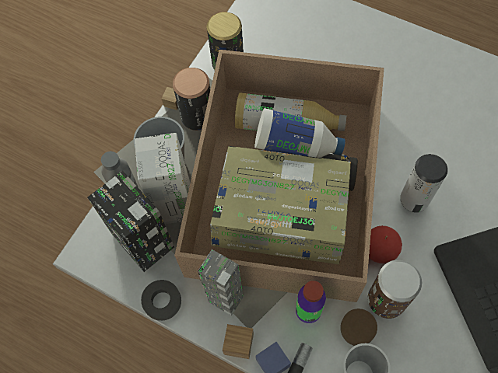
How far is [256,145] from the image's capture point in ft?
3.45

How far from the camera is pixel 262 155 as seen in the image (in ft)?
3.42

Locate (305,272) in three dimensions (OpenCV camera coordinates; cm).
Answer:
(8.7, 13.2, 95.2)

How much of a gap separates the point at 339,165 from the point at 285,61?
0.752 ft

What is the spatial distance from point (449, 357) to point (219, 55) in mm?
654

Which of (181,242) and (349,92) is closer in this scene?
(181,242)

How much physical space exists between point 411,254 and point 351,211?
0.13 meters

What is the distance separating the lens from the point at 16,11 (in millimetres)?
2120

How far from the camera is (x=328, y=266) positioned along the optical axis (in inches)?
42.35

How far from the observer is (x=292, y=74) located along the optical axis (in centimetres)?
115.5

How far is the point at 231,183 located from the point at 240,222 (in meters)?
0.08

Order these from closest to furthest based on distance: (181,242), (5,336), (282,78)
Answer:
(181,242)
(282,78)
(5,336)

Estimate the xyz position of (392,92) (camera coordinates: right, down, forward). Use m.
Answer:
(0.284, -0.186, 1.223)

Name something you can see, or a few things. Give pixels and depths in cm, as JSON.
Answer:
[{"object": "cube", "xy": [273, 359], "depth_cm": 97.7}, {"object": "box", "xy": [132, 220], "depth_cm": 94.0}]

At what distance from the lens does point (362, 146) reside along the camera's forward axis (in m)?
1.17

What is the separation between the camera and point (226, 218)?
964mm

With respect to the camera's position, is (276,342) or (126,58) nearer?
(276,342)

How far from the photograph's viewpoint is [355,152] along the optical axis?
45.95 inches
